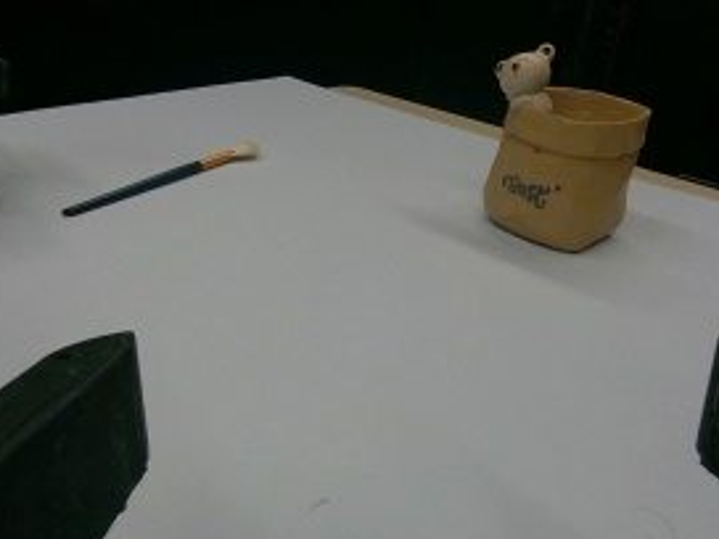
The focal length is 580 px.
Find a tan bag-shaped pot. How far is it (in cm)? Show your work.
Position in the image: (556, 183)
Endpoints: (499, 146), (626, 184)
Apparent size = sqrt((626 - 499)**2 + (184 - 146)**2) = 133 px
Physical size ~ 7.4 cm
Depth = focal length * physical size / apparent size = 580 * 7.4 / 133 = 32.3 cm
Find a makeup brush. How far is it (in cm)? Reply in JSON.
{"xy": [247, 151], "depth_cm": 45.2}
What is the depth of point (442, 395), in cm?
23.1
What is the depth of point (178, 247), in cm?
33.0
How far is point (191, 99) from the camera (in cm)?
60.2
